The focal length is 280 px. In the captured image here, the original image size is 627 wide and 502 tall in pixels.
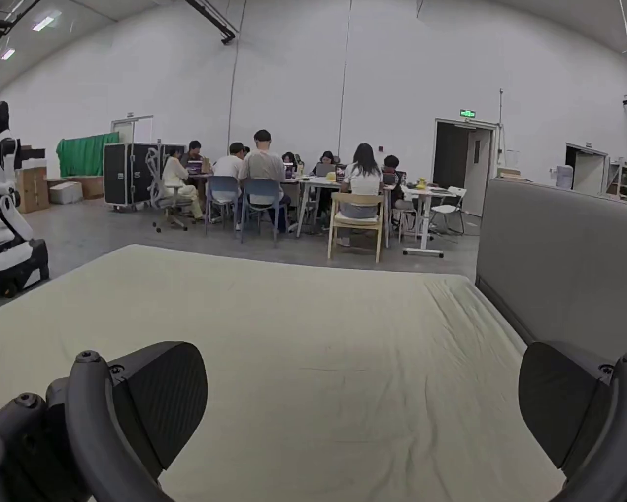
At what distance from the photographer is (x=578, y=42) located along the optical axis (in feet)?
11.73

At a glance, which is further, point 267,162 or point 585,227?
point 267,162

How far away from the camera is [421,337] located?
2.735ft

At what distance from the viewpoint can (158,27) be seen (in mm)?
5349

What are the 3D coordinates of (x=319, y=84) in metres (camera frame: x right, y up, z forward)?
(0.018, 3.530, 5.313)

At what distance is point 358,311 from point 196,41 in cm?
759.8

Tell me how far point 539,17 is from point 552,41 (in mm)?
744

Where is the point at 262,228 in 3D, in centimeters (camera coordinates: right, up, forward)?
(-76.7, 33.0, 417.6)

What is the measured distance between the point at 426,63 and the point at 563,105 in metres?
3.85

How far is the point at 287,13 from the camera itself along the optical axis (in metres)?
4.88

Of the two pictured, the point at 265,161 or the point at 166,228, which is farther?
the point at 166,228

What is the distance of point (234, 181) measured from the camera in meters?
3.38

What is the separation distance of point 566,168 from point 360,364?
4778 mm

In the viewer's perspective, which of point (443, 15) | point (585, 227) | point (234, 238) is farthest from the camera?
point (443, 15)

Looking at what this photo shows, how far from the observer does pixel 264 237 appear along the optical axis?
146.03 inches

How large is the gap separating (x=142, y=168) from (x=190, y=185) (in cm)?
164.1

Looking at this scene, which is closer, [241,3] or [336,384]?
[336,384]

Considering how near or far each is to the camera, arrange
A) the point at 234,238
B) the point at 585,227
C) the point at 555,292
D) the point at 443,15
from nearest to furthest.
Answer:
the point at 585,227 < the point at 555,292 < the point at 234,238 < the point at 443,15

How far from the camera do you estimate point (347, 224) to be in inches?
114.24

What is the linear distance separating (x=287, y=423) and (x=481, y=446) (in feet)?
1.34

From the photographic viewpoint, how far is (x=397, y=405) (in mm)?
578

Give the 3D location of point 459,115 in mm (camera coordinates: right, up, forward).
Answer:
(3106, 2909, 5014)

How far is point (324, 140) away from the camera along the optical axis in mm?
5660
